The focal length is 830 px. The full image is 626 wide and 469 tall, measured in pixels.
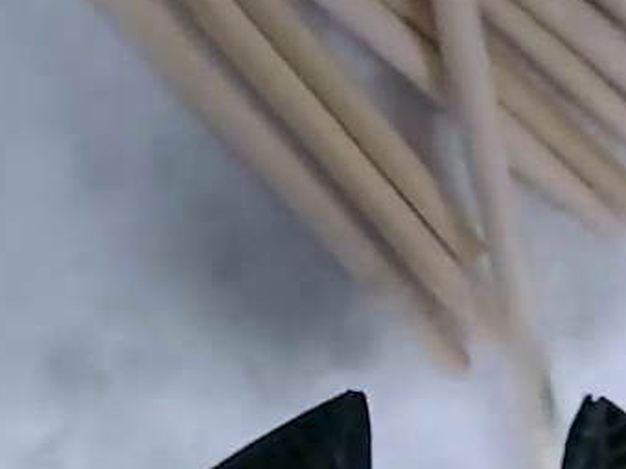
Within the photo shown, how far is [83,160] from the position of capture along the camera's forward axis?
0.13 metres

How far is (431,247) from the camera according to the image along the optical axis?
12.9 centimetres

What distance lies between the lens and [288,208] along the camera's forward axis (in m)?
0.13

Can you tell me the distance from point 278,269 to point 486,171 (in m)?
0.04

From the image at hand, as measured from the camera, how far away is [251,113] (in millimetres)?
125

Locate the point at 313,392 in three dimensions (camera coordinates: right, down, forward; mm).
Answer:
(0, 27, 142)

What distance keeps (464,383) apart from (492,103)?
4.9 centimetres

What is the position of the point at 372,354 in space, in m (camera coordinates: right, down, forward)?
(0.010, 0.020, 0.141)

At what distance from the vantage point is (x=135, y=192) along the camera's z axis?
0.427ft

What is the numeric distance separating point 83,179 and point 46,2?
25 mm

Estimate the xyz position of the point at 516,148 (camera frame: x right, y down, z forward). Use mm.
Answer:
(32, -14, 129)

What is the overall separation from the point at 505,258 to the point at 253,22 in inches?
2.12

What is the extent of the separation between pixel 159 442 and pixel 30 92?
5.9 cm

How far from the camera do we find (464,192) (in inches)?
5.28

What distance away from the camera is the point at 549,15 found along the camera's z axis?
0.410 feet

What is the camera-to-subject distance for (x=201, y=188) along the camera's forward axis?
13.1cm

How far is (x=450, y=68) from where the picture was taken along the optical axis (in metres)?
0.12

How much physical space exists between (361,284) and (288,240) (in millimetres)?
14
